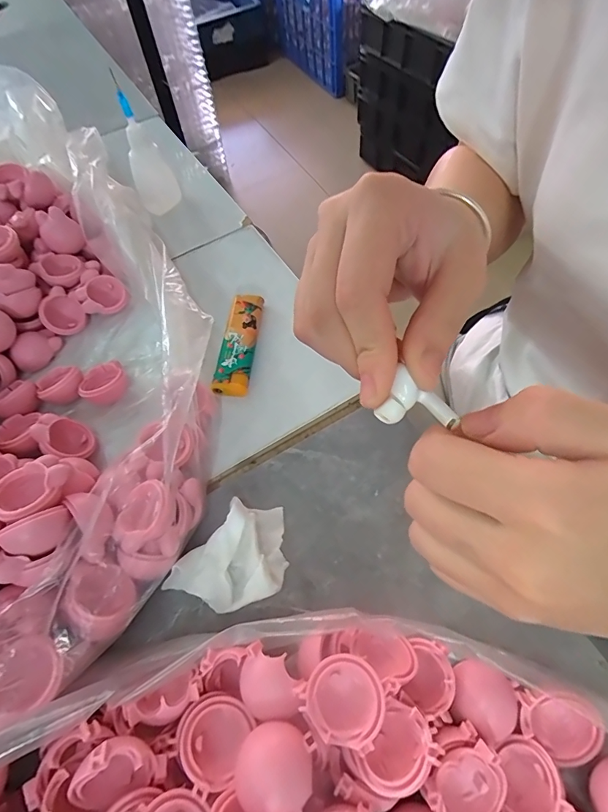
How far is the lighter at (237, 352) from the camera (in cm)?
28.4
